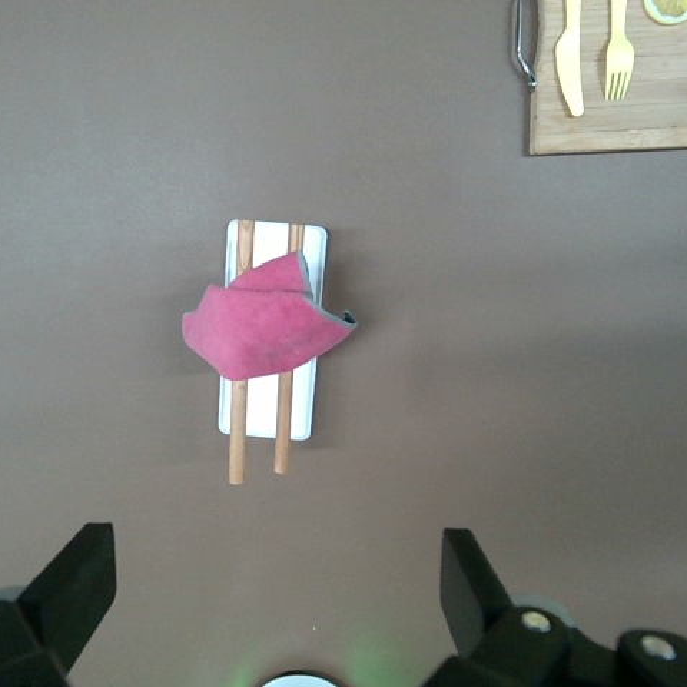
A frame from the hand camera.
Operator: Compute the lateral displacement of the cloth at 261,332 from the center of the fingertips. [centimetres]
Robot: left 3.6
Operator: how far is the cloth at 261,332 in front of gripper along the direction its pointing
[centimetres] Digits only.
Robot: 31.6
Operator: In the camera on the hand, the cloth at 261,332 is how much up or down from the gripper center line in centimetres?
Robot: up 4.9
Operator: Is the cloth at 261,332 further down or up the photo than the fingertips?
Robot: up
